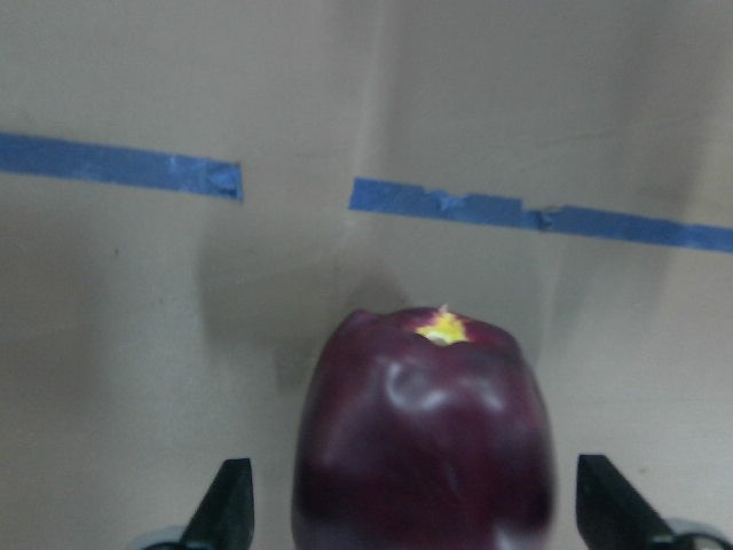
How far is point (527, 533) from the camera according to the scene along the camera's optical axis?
7.22 inches

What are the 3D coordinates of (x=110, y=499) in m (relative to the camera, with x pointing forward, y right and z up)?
(0.177, -0.086, -0.074)

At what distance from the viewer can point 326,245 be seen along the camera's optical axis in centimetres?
16.7

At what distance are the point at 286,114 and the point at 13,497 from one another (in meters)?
0.147

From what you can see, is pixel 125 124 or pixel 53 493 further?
pixel 53 493

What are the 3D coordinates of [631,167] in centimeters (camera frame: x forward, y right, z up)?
(18.7, 9.2, 3.9)

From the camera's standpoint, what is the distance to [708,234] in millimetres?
207

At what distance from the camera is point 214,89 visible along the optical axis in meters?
0.143

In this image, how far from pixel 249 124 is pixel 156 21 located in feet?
0.109

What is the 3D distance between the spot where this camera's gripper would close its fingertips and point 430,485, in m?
0.009

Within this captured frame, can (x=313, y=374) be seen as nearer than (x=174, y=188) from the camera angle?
No

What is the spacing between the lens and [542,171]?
17.8cm

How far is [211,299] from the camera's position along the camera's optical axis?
163mm

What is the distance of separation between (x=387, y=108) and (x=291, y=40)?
1.29 inches

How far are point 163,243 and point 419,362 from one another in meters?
0.085

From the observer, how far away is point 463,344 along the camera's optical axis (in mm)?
177

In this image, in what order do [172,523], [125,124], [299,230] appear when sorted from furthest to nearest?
[172,523] > [299,230] > [125,124]

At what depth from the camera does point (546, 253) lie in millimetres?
190

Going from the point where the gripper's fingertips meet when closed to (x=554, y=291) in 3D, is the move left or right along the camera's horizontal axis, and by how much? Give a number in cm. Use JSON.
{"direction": "right", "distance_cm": 5.6}

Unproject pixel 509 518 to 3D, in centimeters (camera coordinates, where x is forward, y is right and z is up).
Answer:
(17.5, 4.6, -7.9)

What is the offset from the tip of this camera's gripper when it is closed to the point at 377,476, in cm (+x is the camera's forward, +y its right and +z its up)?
(0.1, -1.0, -0.3)

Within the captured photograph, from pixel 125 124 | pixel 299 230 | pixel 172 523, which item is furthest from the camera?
pixel 172 523

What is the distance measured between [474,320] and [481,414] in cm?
3.5

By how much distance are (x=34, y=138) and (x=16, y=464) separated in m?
0.101

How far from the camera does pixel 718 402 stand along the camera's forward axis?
24.2 centimetres

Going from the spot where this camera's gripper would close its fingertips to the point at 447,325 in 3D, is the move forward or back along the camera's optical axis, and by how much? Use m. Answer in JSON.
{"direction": "forward", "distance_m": 0.020}

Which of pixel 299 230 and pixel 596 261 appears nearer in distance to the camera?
pixel 299 230
